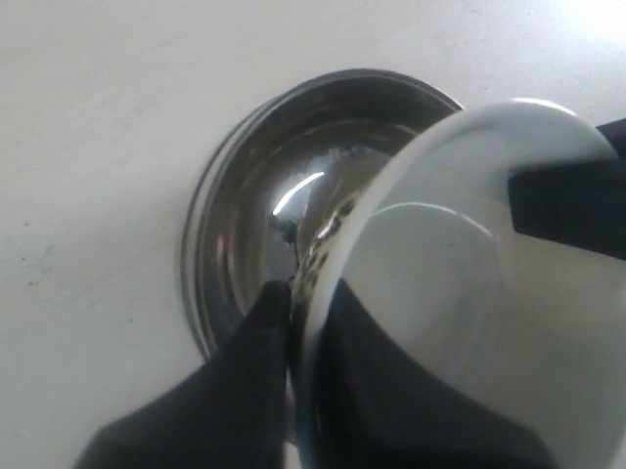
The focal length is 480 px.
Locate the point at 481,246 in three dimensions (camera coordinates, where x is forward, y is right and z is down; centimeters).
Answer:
(18.6, 6.6, 1.3)

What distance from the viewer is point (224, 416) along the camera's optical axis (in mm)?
61

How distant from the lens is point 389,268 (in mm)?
177

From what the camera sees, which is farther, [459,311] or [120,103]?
[120,103]

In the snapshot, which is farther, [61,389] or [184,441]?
[61,389]

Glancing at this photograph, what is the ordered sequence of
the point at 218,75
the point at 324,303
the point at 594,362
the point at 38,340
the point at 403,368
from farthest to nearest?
1. the point at 218,75
2. the point at 38,340
3. the point at 594,362
4. the point at 324,303
5. the point at 403,368

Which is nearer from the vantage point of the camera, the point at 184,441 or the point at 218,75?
the point at 184,441

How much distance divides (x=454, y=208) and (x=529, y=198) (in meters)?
0.03

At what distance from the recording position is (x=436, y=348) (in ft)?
0.59

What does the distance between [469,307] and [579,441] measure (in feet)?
0.18

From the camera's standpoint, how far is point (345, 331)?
93 millimetres

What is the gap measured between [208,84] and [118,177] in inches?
2.41

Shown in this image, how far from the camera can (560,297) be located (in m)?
0.18

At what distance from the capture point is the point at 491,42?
0.31 meters

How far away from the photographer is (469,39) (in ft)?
0.99

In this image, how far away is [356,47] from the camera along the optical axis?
267 millimetres

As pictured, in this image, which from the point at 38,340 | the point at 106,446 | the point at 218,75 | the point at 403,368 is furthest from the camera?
the point at 218,75

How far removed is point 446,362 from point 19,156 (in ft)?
0.62

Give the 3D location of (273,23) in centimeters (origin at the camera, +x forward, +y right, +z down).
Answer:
(24.8, -1.9, -9.7)

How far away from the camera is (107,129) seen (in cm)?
21.3

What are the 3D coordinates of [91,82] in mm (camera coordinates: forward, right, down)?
(212, -96, -57)

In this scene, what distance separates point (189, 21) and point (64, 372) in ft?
0.54

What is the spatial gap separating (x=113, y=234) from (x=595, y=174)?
0.611ft
